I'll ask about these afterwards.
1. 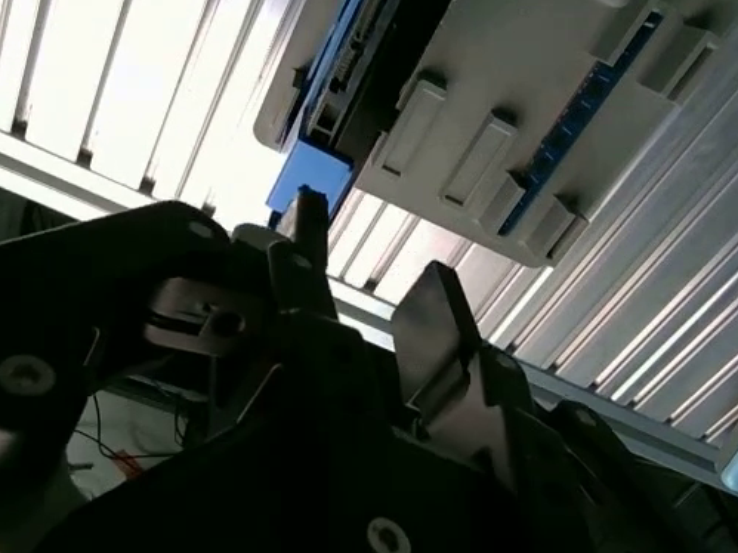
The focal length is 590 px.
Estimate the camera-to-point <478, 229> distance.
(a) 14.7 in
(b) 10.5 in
(a)
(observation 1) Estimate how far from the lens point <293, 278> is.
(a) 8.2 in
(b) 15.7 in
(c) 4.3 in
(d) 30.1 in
(c)
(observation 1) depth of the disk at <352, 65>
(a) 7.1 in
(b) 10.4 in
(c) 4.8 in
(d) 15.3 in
(a)
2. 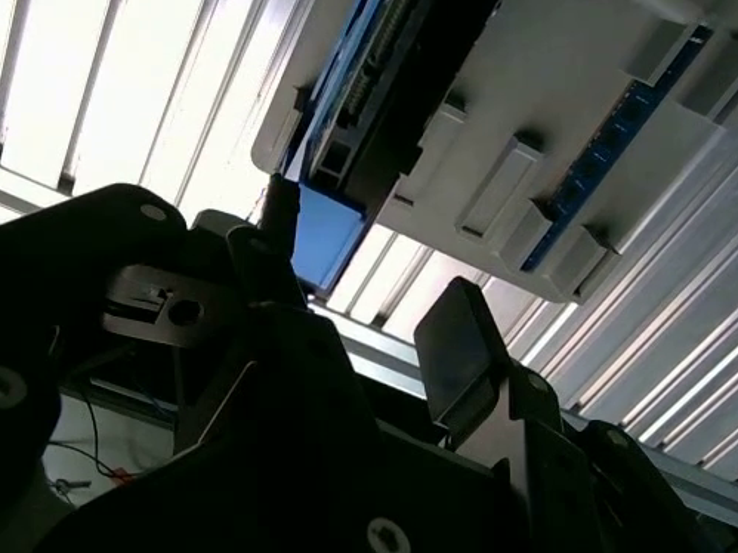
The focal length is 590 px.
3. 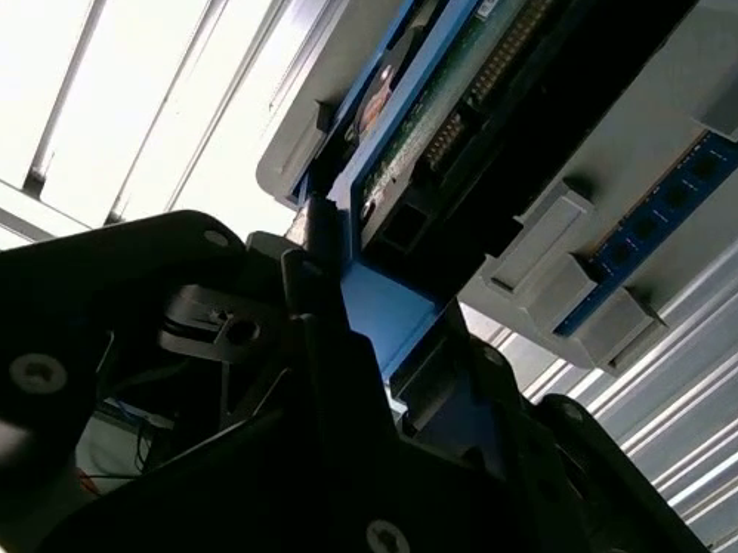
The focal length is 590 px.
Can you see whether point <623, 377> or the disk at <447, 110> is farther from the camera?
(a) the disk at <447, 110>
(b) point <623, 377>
(b)
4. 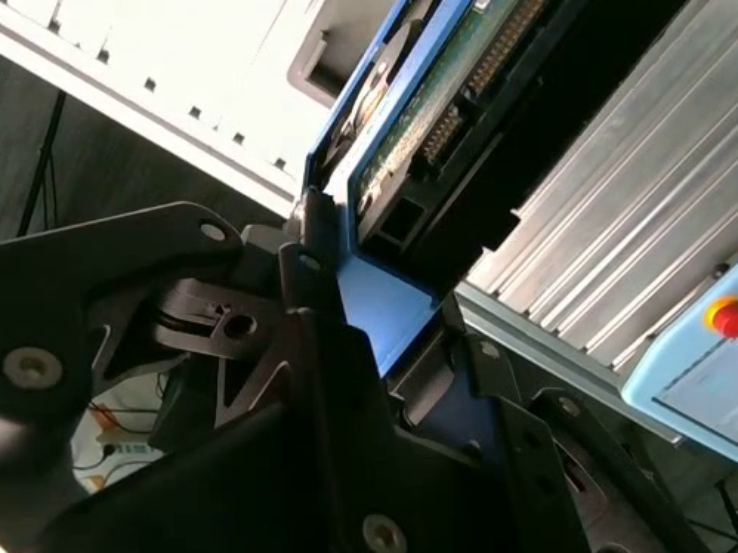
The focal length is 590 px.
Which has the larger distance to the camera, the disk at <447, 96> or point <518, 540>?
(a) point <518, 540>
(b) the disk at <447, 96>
(b)
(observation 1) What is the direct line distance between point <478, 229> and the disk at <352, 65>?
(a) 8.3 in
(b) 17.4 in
(a)
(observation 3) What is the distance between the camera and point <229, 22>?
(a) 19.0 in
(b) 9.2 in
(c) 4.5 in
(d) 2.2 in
(b)
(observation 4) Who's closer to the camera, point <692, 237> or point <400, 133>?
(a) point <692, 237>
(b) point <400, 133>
(b)
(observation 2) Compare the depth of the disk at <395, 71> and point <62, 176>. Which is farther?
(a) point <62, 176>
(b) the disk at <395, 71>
(a)
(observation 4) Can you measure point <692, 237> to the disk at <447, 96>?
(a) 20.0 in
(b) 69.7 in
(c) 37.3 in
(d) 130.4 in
(a)
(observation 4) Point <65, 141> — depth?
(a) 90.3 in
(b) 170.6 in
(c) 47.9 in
(c)
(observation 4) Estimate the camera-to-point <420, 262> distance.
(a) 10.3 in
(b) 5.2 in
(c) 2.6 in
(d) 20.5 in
(b)
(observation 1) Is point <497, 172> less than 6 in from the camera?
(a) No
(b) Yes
(a)
